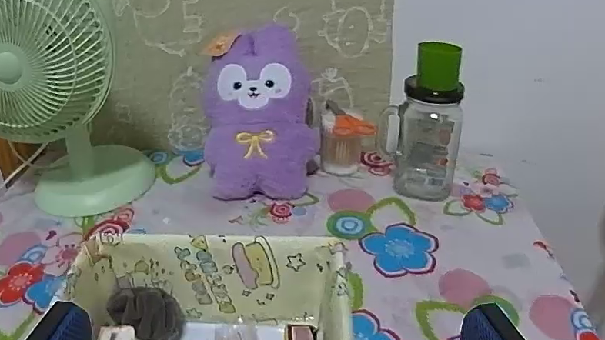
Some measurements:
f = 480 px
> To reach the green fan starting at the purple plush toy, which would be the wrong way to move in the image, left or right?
right
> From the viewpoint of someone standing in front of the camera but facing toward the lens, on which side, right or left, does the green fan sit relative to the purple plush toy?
right
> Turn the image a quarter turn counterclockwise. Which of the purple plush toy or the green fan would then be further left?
the green fan
